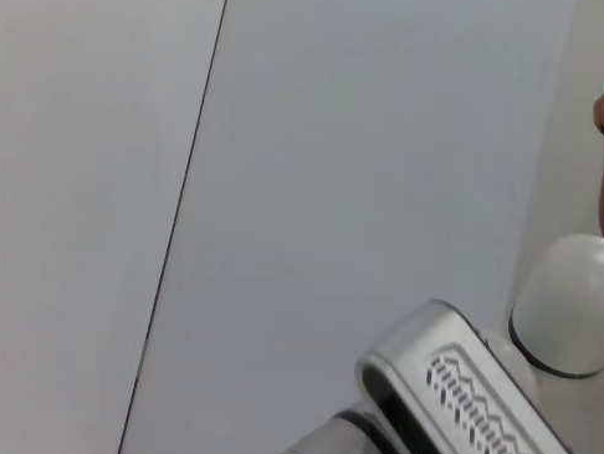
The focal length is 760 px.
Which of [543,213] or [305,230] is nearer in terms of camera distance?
[305,230]

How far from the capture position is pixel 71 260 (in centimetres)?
69.7

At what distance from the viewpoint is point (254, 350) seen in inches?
33.61

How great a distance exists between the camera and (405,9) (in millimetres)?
863

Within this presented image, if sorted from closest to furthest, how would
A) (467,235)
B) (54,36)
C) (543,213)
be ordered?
(54,36) < (467,235) < (543,213)

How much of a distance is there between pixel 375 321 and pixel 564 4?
0.407 m

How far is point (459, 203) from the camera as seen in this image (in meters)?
0.829

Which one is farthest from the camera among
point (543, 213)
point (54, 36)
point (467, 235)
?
point (543, 213)

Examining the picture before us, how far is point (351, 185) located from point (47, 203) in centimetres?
34.0

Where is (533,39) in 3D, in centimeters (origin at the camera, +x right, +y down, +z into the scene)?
(25.6, -20.8, 83.6)

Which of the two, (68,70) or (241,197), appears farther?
(241,197)

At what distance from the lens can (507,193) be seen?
2.698ft

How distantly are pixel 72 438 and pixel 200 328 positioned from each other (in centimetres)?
18.1

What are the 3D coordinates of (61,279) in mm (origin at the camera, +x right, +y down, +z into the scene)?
(-214, 47, 686)

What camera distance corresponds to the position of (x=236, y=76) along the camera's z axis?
2.931 feet

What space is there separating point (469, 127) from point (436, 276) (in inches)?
6.68

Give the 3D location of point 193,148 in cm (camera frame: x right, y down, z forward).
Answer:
(-12.7, -9.2, 89.5)

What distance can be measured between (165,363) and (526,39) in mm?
544

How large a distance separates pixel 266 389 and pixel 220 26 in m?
0.427

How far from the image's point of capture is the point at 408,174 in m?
0.842

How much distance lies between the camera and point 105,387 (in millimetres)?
805

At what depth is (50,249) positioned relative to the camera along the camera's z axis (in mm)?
660

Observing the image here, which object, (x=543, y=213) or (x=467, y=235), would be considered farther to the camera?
(x=543, y=213)
